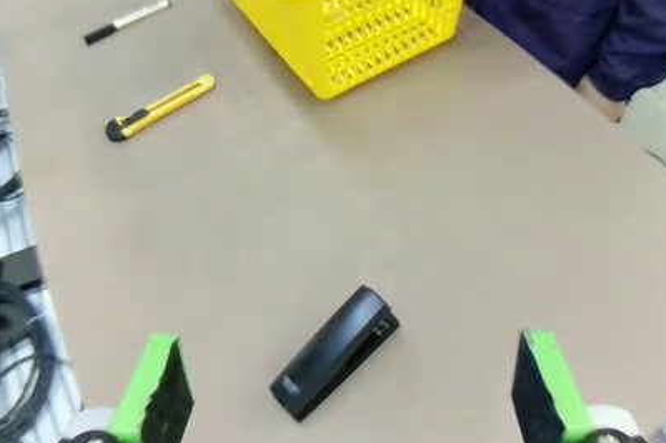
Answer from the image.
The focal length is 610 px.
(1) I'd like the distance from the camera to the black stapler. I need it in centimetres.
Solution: 45.0
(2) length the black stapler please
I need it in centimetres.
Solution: 11.4
